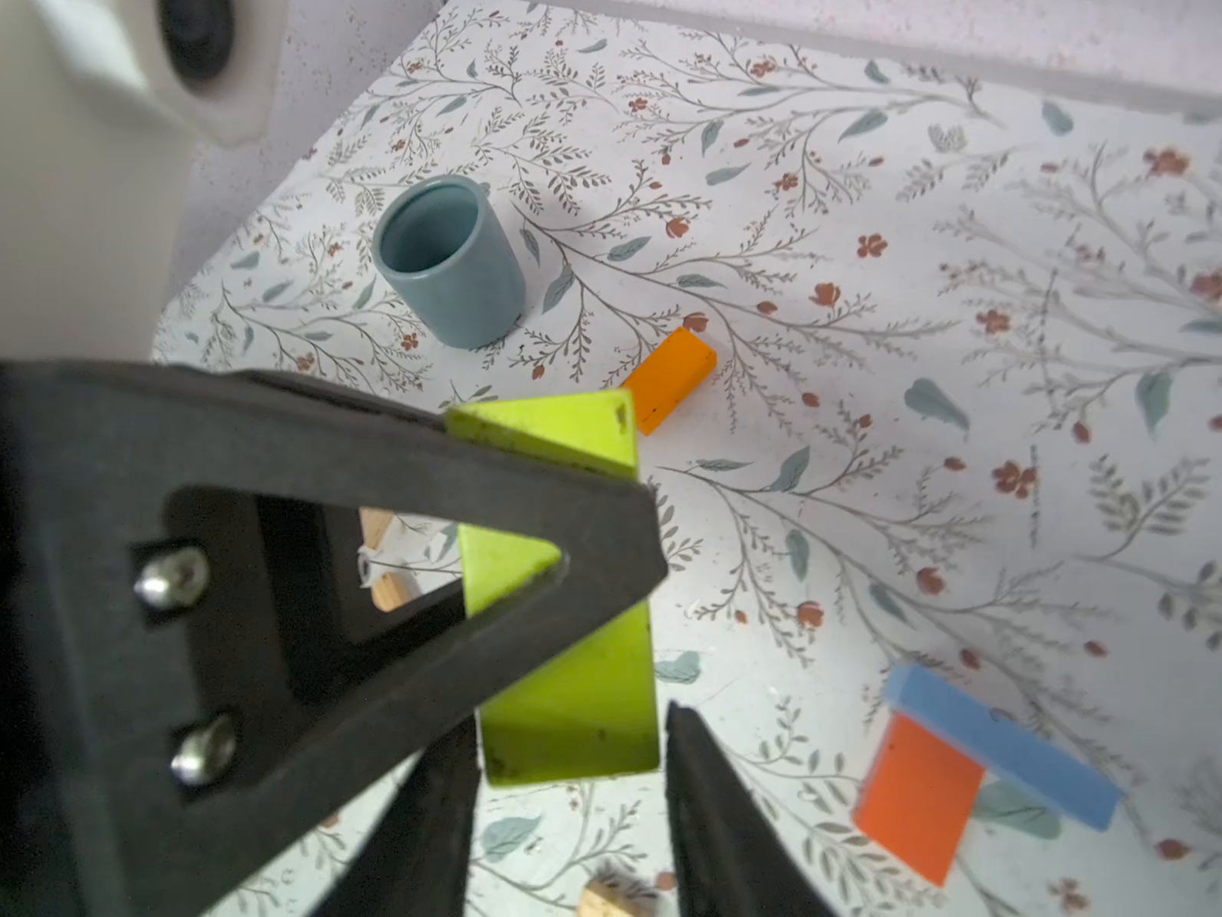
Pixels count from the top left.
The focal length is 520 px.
the grey-blue mug seen at 477,306 or the orange block seen at 913,809 farther away = The grey-blue mug
sensor-to-lime-green block seen at 574,722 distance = 85 millimetres
width of the grey-blue mug seen at 477,306 in scene = 71 millimetres
